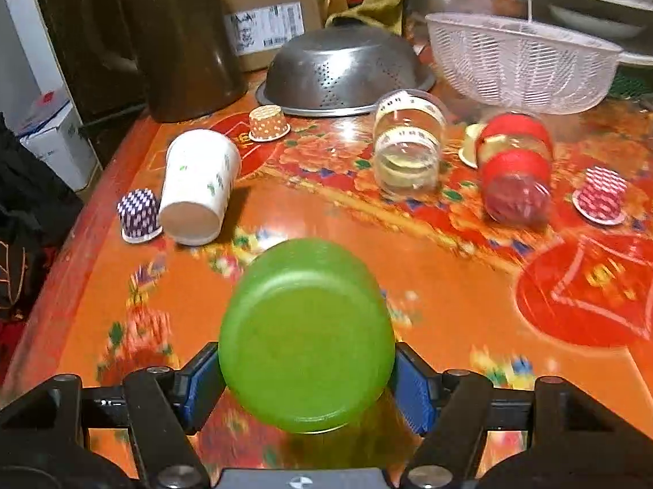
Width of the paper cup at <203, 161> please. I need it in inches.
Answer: 2 in
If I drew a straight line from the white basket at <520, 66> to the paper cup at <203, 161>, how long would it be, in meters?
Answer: 0.32 m
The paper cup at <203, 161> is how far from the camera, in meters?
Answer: 0.34 m
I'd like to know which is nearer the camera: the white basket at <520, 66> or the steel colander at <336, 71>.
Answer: the white basket
